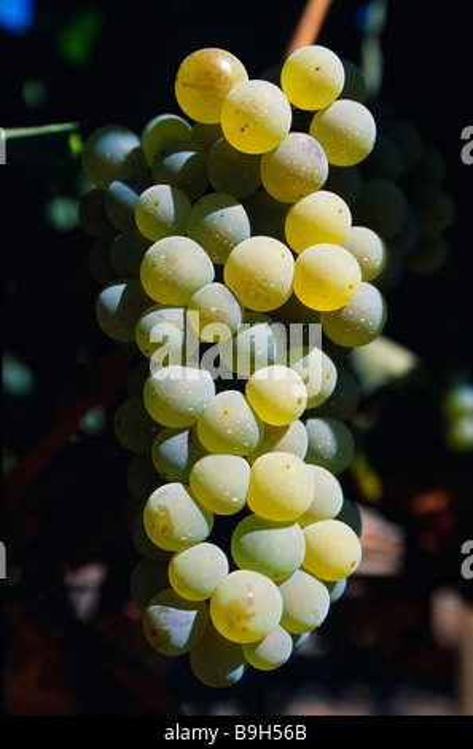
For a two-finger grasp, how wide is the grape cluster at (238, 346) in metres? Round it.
0.06 m
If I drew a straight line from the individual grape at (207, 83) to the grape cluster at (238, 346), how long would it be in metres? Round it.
0.05 m
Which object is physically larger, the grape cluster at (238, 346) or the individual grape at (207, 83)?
The grape cluster
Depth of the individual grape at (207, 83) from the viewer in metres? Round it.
0.23 m
